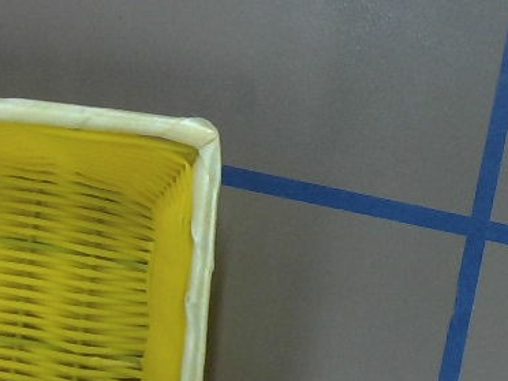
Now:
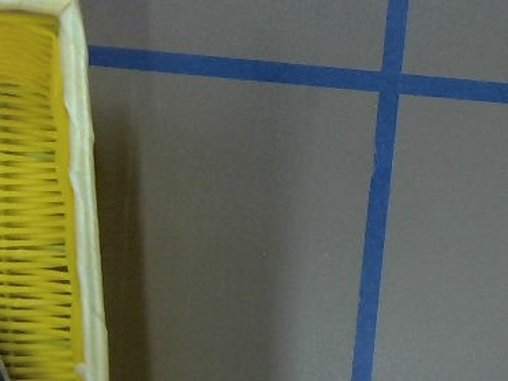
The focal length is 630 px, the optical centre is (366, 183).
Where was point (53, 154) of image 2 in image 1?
[146, 265]
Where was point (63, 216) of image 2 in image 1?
[146, 328]
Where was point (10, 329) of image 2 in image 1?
out of view
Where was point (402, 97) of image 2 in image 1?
[487, 243]
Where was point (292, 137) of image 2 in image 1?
[378, 270]
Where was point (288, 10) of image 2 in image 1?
[388, 147]
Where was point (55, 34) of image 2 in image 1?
[189, 163]
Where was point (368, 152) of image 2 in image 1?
[449, 293]
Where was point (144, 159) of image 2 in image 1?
[228, 275]
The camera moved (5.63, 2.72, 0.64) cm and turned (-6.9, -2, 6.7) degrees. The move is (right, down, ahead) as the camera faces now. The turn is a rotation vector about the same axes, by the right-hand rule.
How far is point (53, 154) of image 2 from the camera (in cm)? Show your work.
Match in image 1: (146, 265)
Lens distortion: small
Without the rotation = (146, 265) rotated by (6.9, 2, -6.7) degrees = (179, 212)
Disparity in x = 179 - 53 = 126 px
Pixels from centre = 179 - 366 = -187 px
Depth = (focal length × move right - pixels from centre × move ahead) / disparity = (630 × 5.63 - (-187) × 0.64) / 126 = (3546.9 - (-119.68)) / 126 = 3666.58 / 126 = 29.1 cm
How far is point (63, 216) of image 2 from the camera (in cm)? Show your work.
Match in image 1: (146, 328)
Lens distortion: small
Without the rotation = (146, 328) rotated by (6.9, 2, -6.7) degrees = (188, 271)
Disparity in x = 188 - 63 = 125 px
Pixels from centre = 188 - 366 = -178 px
Depth = (focal length × move right - pixels from centre × move ahead) / disparity = (630 × 5.63 - (-178) × 0.64) / 125 = (3546.9 - (-113.92)) / 125 = 3660.82 / 125 = 29.3 cm
